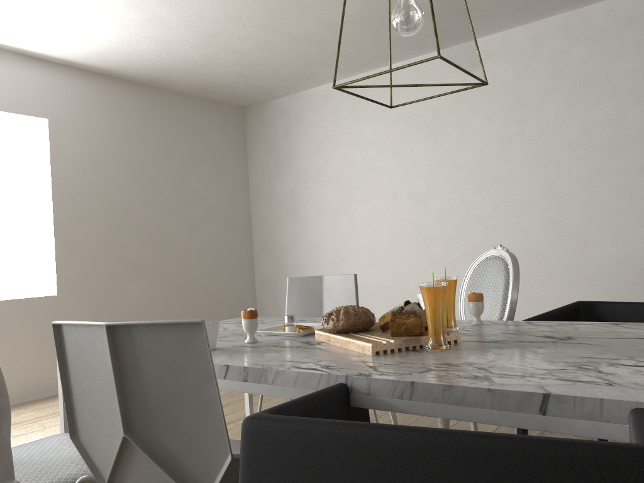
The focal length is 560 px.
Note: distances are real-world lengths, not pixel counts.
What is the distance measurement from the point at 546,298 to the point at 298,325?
101 inches

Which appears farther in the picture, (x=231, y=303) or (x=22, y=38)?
(x=231, y=303)

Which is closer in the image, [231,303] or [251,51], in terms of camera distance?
[251,51]

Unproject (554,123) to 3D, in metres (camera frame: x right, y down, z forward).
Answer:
(1.60, -0.81, 3.83)

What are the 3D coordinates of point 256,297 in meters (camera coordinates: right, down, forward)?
(-0.65, 0.55, 5.55)

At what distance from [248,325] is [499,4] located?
116 inches

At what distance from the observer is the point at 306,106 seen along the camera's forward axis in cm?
513

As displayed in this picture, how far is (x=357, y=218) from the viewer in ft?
15.8

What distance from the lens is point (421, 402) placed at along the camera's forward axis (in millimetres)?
1042

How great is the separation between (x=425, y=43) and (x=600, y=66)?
122 centimetres

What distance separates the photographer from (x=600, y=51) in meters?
3.65

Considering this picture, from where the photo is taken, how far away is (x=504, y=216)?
4046 mm

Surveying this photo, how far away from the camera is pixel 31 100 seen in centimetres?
390

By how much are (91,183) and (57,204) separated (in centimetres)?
32

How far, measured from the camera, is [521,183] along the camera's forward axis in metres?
3.97

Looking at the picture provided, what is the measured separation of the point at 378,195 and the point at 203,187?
5.32 feet

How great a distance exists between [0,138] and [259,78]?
80.0 inches

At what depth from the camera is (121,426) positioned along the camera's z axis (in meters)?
0.99

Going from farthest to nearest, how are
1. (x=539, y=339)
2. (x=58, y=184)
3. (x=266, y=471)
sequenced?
(x=58, y=184)
(x=539, y=339)
(x=266, y=471)

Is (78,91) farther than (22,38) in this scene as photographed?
Yes

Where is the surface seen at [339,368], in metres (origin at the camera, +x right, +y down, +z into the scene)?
(0.04, 0.28, 1.21)

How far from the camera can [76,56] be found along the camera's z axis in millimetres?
3983

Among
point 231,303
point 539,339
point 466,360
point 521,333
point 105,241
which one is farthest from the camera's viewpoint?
point 231,303
